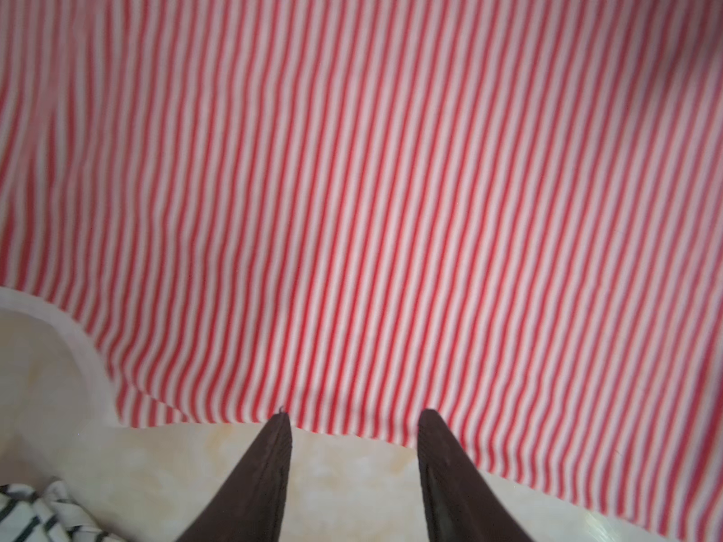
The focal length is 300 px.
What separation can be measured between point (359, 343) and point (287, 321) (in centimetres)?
4.8

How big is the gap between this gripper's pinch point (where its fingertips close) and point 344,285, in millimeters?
103

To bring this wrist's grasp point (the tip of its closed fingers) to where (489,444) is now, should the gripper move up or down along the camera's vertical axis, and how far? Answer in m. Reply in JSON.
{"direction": "down", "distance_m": 0.056}

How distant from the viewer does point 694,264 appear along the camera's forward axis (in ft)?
0.62

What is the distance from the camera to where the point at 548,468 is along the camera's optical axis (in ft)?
0.67

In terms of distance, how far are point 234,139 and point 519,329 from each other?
0.677 ft

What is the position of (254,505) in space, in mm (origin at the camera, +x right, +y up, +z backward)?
(-23, -46, -64)

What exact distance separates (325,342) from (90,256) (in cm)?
16.0

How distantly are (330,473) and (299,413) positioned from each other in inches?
1.71

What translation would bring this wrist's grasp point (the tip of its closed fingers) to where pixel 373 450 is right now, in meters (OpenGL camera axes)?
(0.012, -0.062, -0.108)

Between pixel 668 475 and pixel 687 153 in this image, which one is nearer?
pixel 687 153

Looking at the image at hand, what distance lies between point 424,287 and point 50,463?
0.28 meters

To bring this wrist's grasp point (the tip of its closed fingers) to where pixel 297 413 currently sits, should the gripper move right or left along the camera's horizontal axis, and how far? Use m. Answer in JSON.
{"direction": "left", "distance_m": 0.038}

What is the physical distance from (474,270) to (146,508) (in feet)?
0.88

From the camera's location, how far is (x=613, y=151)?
7.10 inches

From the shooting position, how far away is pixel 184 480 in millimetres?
206

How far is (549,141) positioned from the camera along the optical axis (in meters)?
0.18

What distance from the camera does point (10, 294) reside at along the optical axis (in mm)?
190

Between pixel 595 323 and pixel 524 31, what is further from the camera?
pixel 595 323

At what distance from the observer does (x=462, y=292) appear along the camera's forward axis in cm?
19.0

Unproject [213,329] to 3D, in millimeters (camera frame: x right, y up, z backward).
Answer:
(-96, -35, -193)

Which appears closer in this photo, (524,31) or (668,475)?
(524,31)

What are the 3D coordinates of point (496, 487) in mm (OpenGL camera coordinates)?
(88, -132, -206)

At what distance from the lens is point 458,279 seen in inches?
7.45

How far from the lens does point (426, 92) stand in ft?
0.58
